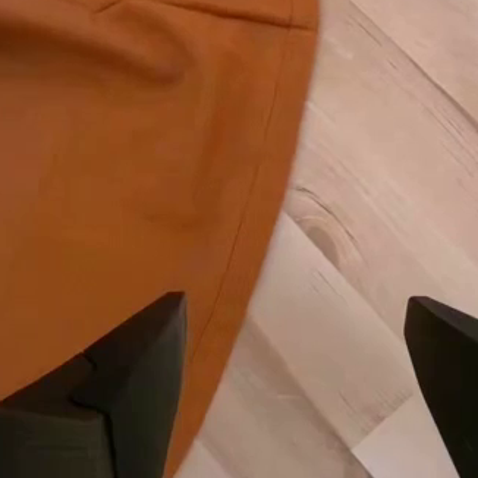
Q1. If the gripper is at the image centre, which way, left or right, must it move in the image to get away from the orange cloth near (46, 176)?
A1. right

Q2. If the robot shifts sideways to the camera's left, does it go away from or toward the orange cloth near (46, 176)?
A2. toward

